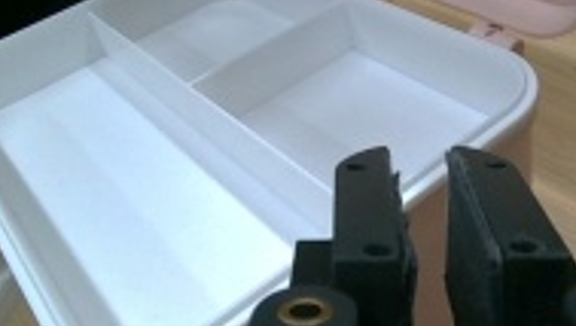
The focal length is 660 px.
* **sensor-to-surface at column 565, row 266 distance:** 3in
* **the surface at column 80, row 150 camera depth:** 11in
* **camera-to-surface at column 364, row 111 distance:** 10in
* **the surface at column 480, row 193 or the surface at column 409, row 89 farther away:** the surface at column 409, row 89
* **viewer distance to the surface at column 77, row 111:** 12in
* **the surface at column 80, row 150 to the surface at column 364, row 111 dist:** 5in
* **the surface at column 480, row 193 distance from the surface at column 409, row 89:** 7in
